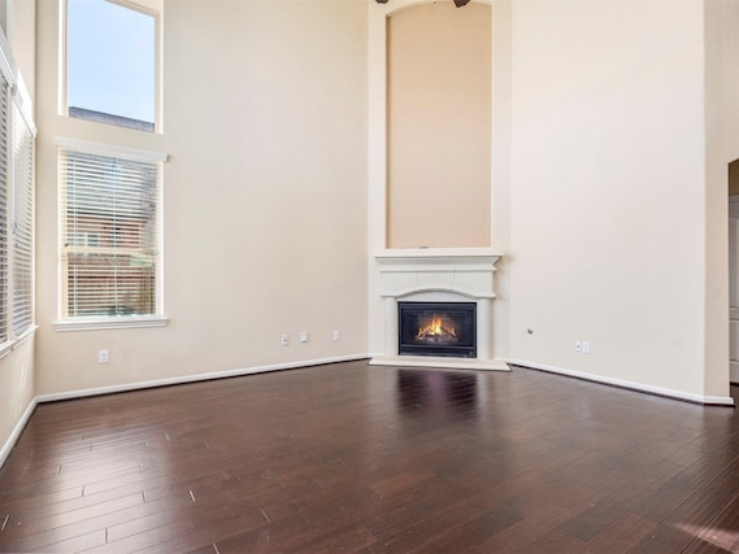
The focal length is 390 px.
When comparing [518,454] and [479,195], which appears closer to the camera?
[518,454]

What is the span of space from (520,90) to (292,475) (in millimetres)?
5023

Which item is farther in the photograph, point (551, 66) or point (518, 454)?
point (551, 66)

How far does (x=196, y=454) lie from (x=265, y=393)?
1.31 metres

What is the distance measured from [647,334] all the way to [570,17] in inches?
140

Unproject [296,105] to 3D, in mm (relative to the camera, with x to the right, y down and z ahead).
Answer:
(-903, -2126, 4786)

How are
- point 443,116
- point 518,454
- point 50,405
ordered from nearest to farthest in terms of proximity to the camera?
1. point 518,454
2. point 50,405
3. point 443,116

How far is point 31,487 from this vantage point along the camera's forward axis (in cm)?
202

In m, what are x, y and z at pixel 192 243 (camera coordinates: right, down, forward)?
(-1.87, -0.36, 4.07)

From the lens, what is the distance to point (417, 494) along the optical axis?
1.96 meters

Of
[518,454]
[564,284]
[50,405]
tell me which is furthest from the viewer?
[564,284]

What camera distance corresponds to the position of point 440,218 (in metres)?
5.25

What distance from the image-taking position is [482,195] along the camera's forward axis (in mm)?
5128

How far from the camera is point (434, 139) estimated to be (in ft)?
17.3

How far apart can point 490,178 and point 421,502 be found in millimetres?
4230

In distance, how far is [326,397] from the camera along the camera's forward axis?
11.8 feet

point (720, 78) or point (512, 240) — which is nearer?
point (720, 78)

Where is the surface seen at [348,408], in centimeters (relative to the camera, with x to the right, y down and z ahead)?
(-18, 112, 330)

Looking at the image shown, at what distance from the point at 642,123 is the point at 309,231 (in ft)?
12.1

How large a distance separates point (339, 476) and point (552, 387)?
2696mm

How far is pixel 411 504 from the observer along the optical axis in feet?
6.18

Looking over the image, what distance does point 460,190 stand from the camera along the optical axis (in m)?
5.19

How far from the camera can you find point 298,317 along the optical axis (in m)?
4.78
